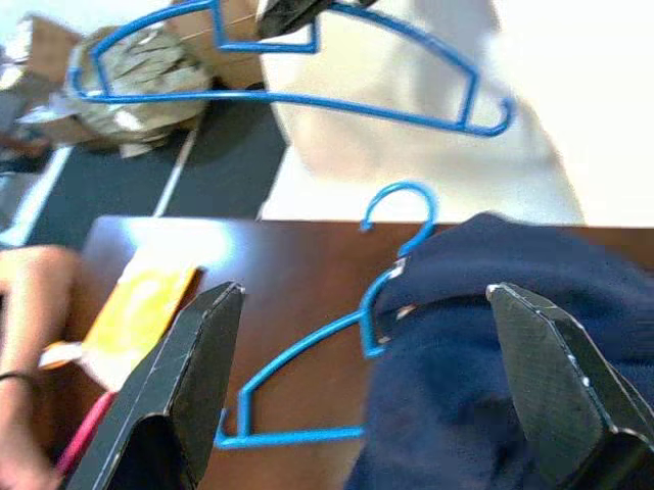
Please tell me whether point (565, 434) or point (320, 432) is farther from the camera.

point (320, 432)

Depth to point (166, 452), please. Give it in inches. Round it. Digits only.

3

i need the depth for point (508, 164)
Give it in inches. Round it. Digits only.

16

